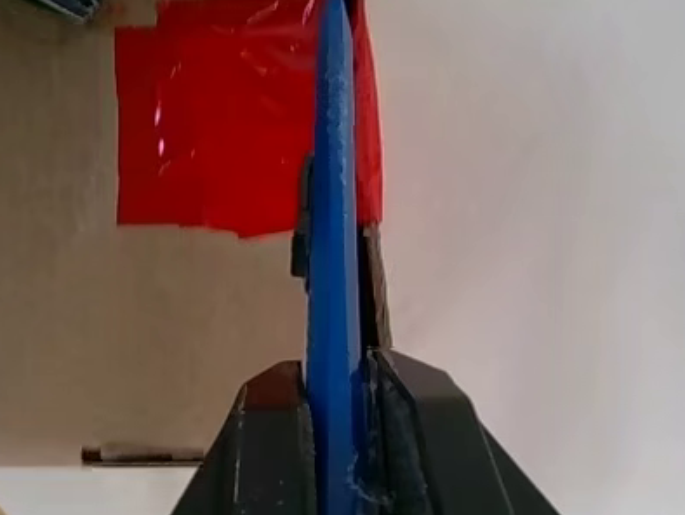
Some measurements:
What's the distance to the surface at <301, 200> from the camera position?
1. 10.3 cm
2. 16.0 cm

1. 10.3 cm

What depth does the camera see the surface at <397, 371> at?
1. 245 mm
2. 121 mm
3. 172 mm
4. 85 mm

4. 85 mm

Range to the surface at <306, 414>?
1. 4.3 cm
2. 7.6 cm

2. 7.6 cm

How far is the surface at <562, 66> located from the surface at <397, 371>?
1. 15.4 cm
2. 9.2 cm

1. 15.4 cm

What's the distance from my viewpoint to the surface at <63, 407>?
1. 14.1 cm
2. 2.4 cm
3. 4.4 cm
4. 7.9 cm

1. 14.1 cm

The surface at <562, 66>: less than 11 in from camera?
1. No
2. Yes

2. Yes

